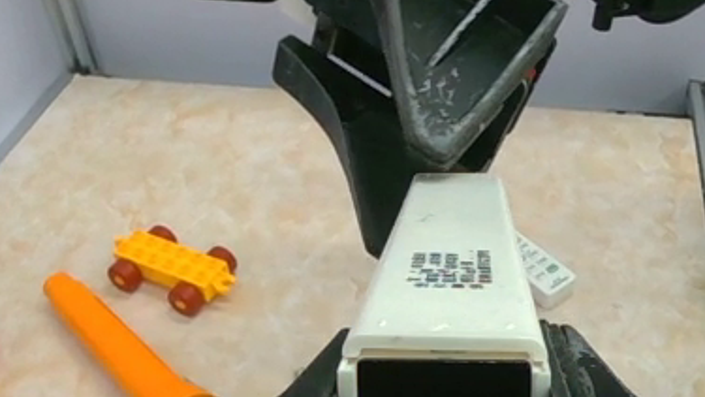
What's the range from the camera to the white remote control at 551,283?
67.5 centimeters.
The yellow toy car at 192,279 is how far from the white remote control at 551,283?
29.5 centimeters.
